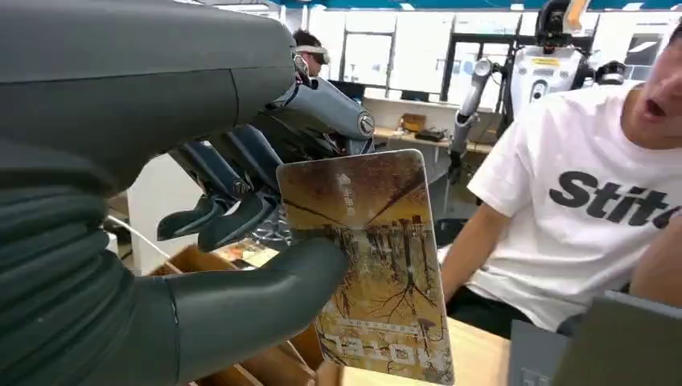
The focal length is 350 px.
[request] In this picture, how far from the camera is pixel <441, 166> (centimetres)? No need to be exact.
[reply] Somewhere near 268 centimetres.
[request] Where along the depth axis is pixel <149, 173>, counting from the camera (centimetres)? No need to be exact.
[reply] Somewhere near 48 centimetres.
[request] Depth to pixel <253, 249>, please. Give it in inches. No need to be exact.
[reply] That's 26 inches.
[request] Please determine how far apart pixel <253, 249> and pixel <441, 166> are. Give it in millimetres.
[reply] That's roughly 2258 millimetres.
